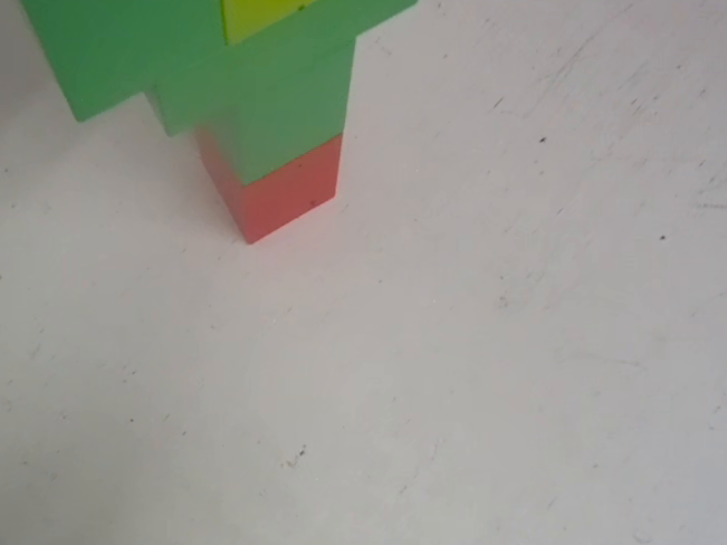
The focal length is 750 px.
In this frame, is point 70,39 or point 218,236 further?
point 218,236

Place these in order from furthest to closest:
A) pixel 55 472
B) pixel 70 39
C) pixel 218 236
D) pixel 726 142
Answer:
pixel 726 142 → pixel 218 236 → pixel 55 472 → pixel 70 39

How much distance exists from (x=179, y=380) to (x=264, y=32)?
0.11 meters

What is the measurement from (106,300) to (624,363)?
0.514ft

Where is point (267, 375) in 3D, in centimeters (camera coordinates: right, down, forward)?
(-3.0, 2.9, 22.2)

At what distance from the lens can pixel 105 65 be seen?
0.12 metres

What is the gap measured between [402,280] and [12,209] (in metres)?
0.13

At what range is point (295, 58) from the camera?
157 mm

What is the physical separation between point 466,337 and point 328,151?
0.224ft

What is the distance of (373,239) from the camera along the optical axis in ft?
0.79

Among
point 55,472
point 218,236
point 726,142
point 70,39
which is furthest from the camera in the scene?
point 726,142

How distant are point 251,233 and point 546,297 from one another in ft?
0.30

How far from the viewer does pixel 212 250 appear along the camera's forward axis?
0.23m

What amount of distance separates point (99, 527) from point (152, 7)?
5.70 inches

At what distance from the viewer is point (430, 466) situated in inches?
8.59

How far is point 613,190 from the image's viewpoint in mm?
253

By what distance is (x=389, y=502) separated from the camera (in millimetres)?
214

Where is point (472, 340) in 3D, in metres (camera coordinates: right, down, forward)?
(0.031, 0.019, 0.232)

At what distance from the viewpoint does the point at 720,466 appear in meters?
0.23

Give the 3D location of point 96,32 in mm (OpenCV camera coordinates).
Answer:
(-41, -34, 110)

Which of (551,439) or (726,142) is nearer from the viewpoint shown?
(551,439)

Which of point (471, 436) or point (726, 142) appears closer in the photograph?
point (471, 436)

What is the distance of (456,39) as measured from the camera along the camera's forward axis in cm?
26.6
